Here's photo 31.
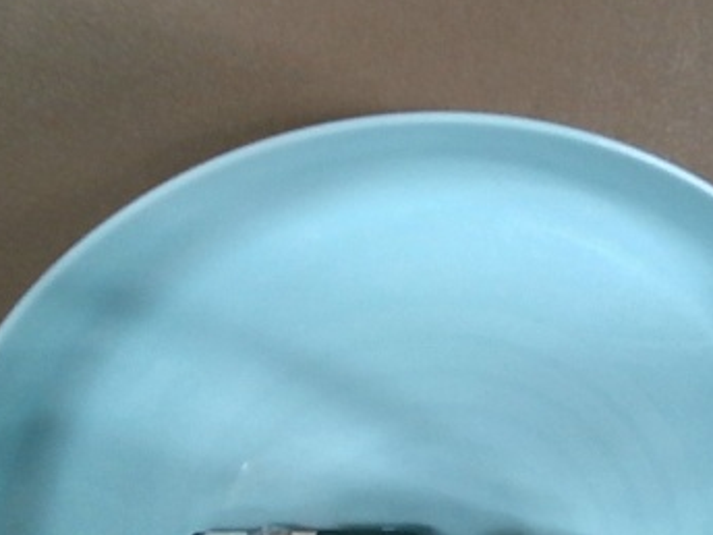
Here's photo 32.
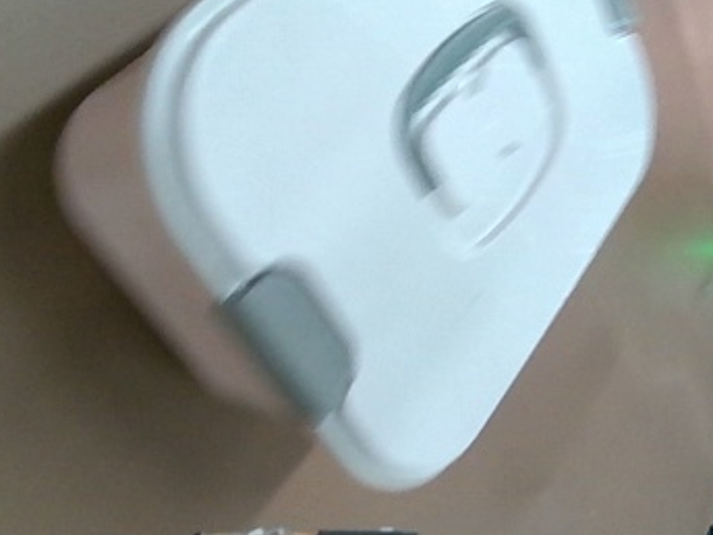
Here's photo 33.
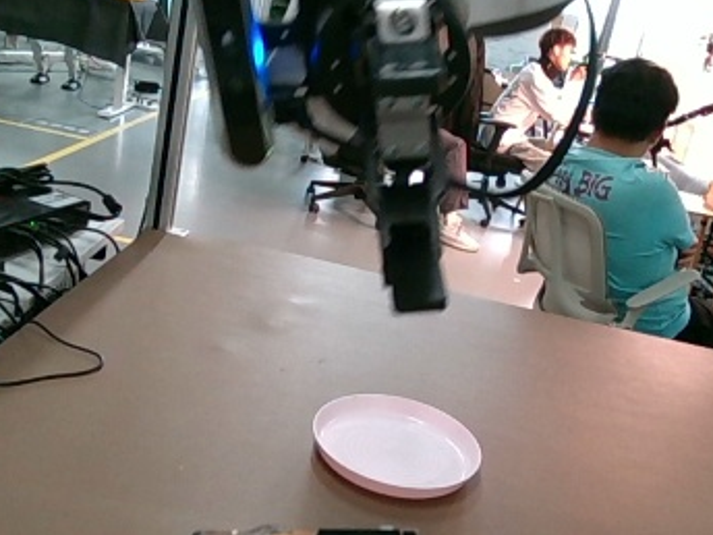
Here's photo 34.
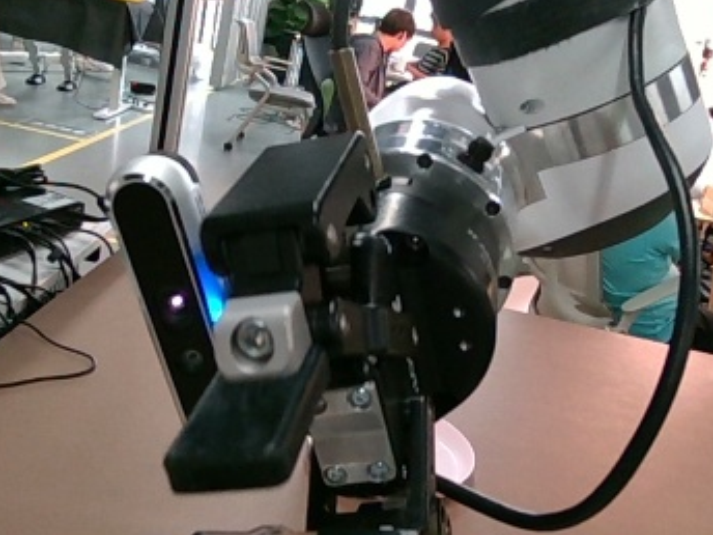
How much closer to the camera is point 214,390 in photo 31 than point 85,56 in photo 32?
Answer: 0.265 m
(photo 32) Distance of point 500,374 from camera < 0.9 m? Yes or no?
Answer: yes
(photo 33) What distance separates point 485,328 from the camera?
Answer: 1.342 m
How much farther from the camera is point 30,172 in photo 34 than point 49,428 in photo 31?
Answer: 1.299 m
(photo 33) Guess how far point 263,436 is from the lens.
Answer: 0.884 m
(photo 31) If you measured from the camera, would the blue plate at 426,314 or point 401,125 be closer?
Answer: point 401,125
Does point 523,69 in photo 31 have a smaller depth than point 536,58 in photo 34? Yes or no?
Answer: yes
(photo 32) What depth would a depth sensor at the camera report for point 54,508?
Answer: 0.409 m
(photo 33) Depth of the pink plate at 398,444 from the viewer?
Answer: 0.899 m
